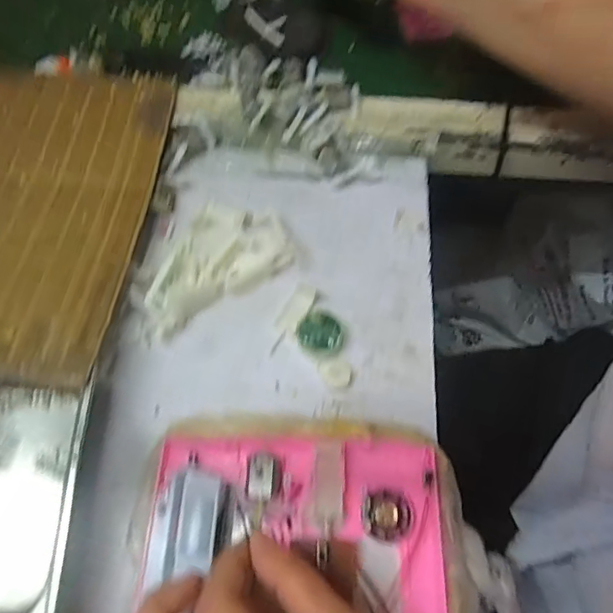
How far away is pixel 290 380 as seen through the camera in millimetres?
353

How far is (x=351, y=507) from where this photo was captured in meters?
0.286

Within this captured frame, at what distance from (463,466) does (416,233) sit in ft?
0.771

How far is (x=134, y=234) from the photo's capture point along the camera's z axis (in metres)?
0.366

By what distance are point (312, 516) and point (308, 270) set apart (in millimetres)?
180

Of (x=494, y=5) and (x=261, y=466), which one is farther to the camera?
(x=494, y=5)

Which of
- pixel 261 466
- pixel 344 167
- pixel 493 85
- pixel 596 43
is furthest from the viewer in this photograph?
pixel 493 85

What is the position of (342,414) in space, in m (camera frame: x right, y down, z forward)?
(0.025, 0.074, 0.338)

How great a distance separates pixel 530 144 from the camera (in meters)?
0.440

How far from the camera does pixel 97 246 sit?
354 mm

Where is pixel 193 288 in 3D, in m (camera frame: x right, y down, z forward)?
(-0.085, -0.014, 0.370)

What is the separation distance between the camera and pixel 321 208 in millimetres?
413

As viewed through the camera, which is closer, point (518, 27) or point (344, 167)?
point (518, 27)

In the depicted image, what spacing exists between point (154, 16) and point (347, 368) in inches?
16.83

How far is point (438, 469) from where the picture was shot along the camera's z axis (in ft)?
0.954

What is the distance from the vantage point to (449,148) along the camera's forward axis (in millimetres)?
448

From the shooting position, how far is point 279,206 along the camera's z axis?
414mm

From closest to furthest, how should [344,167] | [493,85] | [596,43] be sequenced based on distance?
[596,43] < [344,167] < [493,85]

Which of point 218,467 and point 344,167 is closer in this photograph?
point 218,467

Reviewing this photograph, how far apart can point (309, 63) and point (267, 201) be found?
0.150m

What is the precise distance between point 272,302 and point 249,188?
114 millimetres

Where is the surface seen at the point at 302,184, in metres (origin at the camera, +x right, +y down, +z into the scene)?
(-0.003, -0.106, 0.425)

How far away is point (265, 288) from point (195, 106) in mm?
189
